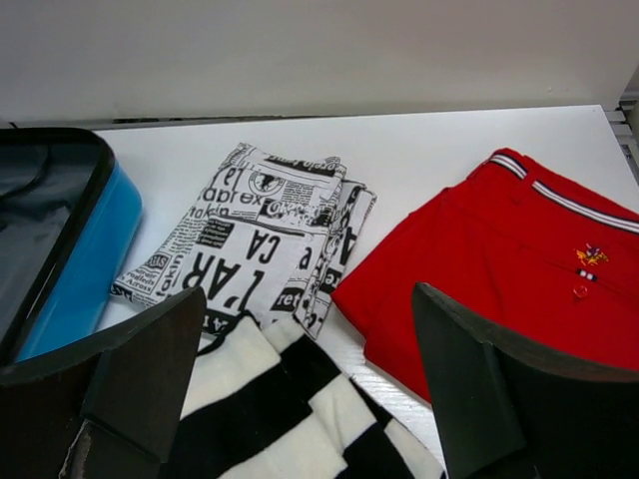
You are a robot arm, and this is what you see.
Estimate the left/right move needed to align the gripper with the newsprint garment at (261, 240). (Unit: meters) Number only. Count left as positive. 0.066
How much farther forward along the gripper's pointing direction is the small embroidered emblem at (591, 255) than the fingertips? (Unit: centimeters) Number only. 16.2
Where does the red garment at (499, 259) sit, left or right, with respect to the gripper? right
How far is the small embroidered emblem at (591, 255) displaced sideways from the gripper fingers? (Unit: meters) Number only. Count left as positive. -0.281
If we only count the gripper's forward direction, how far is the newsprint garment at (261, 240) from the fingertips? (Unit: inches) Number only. 8.9
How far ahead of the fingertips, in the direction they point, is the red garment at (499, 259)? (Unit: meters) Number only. 0.162
